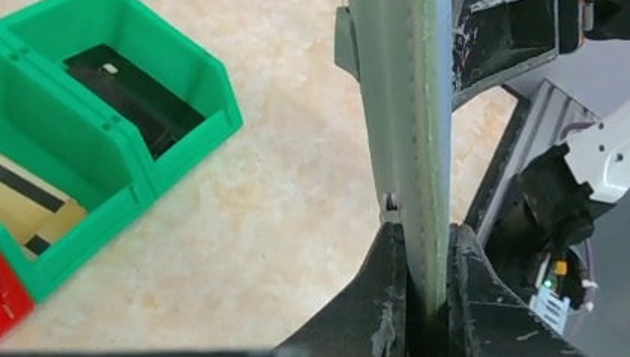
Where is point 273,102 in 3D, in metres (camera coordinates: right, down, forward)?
(-0.041, -0.082, 0.712)

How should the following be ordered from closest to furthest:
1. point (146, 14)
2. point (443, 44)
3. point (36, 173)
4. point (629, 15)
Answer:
1. point (443, 44)
2. point (629, 15)
3. point (36, 173)
4. point (146, 14)

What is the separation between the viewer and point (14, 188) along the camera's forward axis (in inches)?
21.75

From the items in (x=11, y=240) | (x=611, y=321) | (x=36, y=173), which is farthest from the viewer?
(x=611, y=321)

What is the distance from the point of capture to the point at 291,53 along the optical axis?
2.504 feet

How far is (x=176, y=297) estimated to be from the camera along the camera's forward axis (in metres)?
0.561

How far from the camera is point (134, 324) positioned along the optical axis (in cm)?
53.8

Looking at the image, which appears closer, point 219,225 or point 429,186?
point 429,186

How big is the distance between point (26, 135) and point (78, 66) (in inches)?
3.21

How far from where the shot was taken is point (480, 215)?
724mm

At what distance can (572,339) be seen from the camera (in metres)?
0.081

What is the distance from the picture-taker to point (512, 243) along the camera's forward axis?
26.69 inches

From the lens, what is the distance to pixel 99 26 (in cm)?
63.8

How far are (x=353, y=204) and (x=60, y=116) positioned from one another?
27.7 cm

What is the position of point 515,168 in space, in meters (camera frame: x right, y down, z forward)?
(0.250, -0.012, 0.783)

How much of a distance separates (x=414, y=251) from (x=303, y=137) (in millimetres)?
586

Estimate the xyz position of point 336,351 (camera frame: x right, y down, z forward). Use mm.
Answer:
(3, 21, 81)

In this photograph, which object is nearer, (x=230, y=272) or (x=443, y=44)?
(x=443, y=44)

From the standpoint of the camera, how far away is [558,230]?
1.994 ft

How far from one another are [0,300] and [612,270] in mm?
627

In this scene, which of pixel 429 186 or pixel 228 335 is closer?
pixel 429 186

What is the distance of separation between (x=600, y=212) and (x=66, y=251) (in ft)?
1.512

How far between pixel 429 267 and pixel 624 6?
251mm
